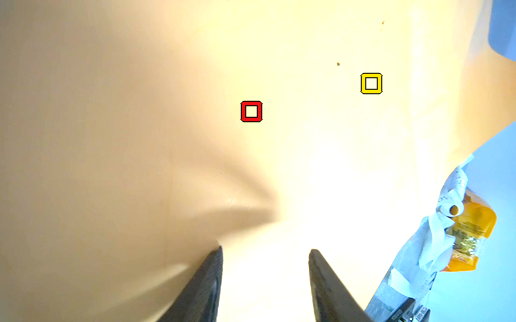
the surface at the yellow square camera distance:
0.13 m
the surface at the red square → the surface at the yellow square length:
0.10 m
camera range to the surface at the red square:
0.09 m
